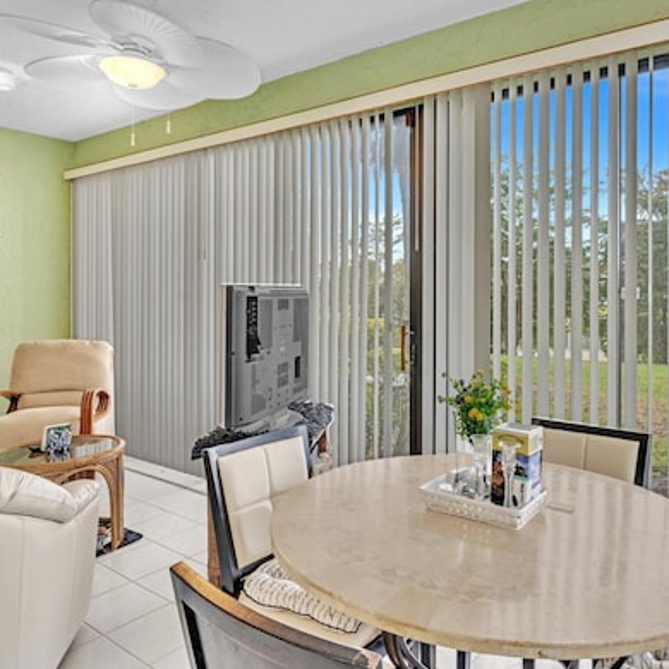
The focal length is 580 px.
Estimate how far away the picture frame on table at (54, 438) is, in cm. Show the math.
Edge pixels: (41, 436), (73, 436)
Physical size ≈ 16.4 cm
Size in the image = 73 − 41 = 32 px
Depth = focal length × physical size ÷ size in the image = 580 × 16.4 ÷ 32 = 297.2 cm
